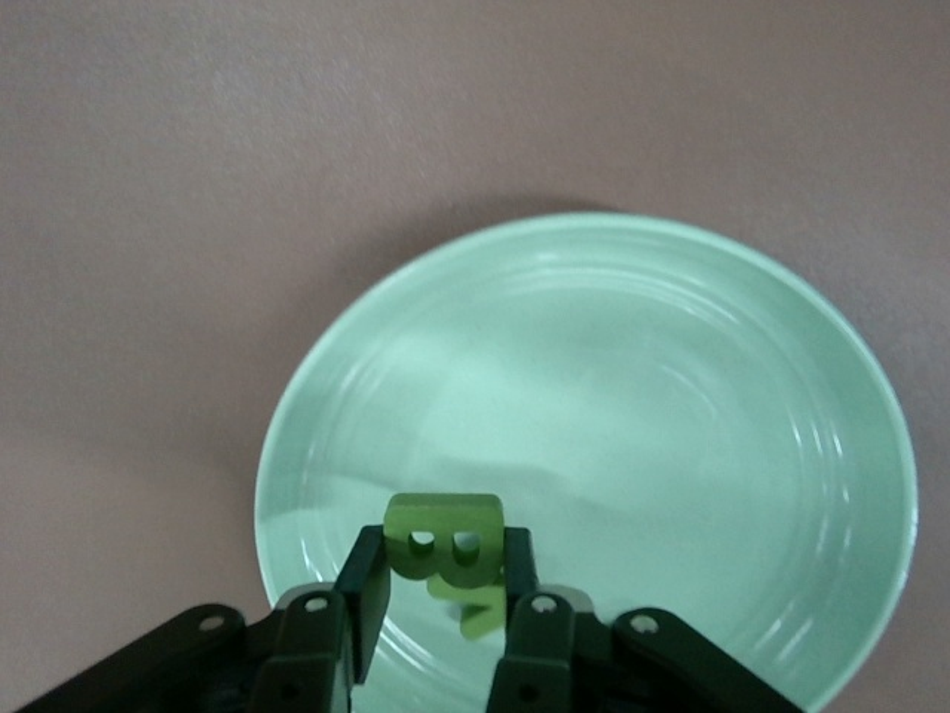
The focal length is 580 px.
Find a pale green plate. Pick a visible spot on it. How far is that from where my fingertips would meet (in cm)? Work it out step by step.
Where the fingertips would meet: pixel (443, 580), depth ≈ 16.4 cm
Pale green plate: pixel (668, 407), depth ≈ 18.8 cm
Forward = object depth - fingertip depth = 18.8 - 16.4 = 2.4 cm
Right of the fingertips ≈ 7.2 cm
Down from the fingertips ≈ -4.8 cm
Straight-line distance = sqrt(forward^2 + right^2 + down^2) = sqrt(2.4^2 + 7.2^2 + (-4.8)^2) = 9.0 cm
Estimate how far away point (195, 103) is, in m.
0.171
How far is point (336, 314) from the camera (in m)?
0.187
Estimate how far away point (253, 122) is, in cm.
17.2
